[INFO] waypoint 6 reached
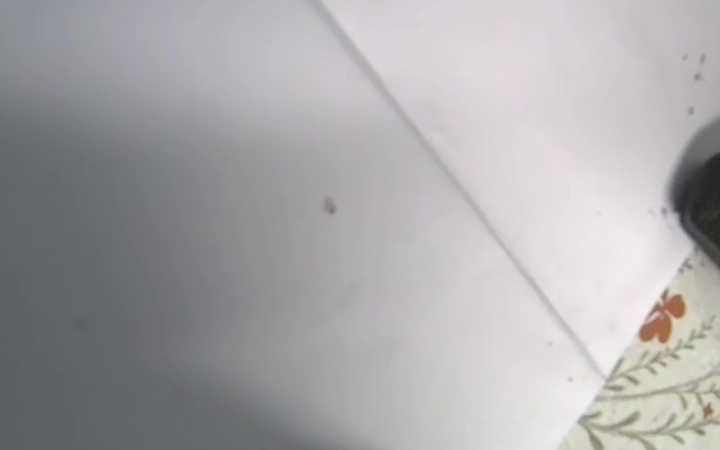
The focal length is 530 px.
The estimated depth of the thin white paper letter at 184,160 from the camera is 7.1 cm.
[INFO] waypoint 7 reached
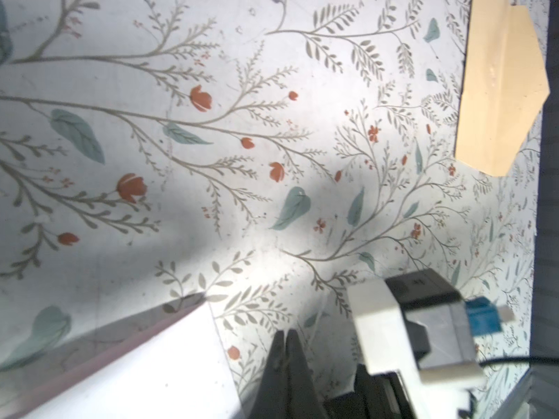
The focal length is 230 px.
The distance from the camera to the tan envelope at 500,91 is 31.9 cm.
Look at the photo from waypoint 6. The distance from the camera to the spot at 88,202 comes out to 6.9 cm.
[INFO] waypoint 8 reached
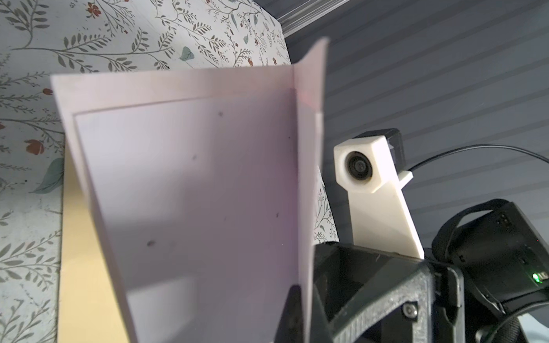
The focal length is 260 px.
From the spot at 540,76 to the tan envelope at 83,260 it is 77.9 cm.
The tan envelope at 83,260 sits 23.5 cm from the camera.
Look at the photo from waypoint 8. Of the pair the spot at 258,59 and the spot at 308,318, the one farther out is the spot at 258,59.
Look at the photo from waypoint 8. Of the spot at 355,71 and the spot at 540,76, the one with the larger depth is the spot at 355,71.
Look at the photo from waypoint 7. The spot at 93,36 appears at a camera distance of 10.0 cm.
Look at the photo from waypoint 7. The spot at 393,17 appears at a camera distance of 19.6 cm.
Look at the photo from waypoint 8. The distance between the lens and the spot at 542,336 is 23.0 cm.
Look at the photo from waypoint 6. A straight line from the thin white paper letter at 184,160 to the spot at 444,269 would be 4.0 cm long.
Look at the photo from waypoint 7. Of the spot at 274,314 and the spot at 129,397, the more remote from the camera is the spot at 274,314.
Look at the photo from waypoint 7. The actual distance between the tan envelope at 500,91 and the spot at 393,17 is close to 24.4 cm.
